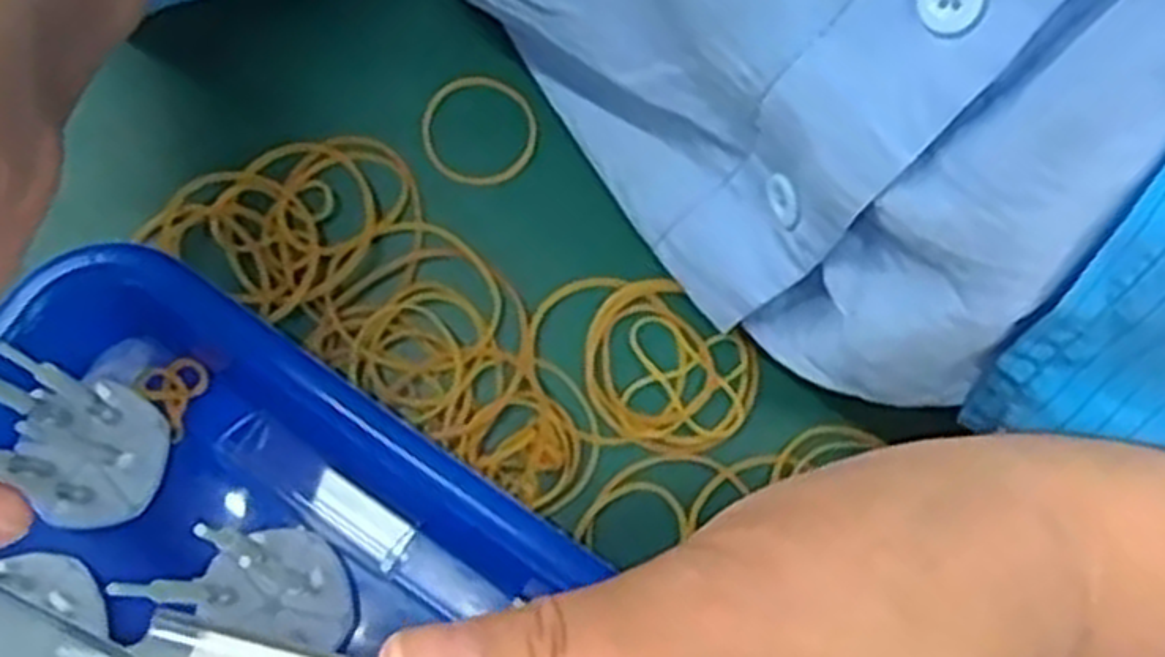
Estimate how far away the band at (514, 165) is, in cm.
34.5
